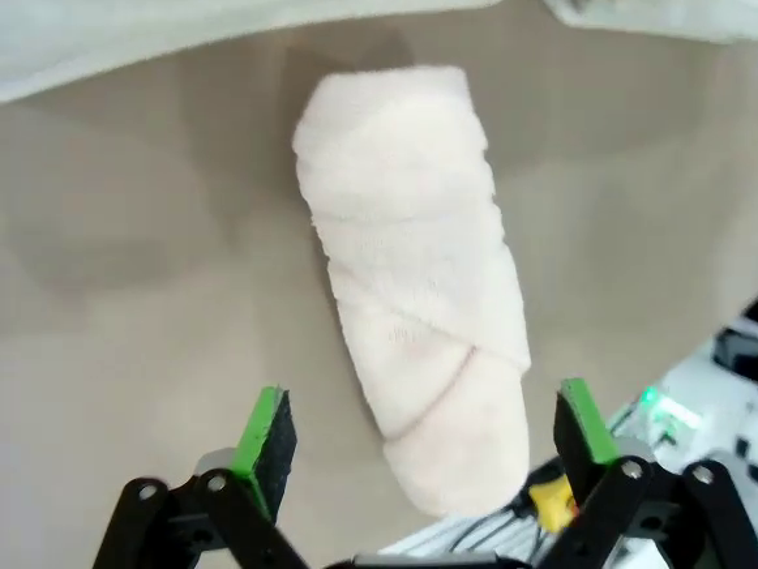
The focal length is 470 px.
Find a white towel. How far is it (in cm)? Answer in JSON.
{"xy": [395, 176], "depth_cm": 16.8}
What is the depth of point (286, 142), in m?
0.21
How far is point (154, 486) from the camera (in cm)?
8.9
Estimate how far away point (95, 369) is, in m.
0.18
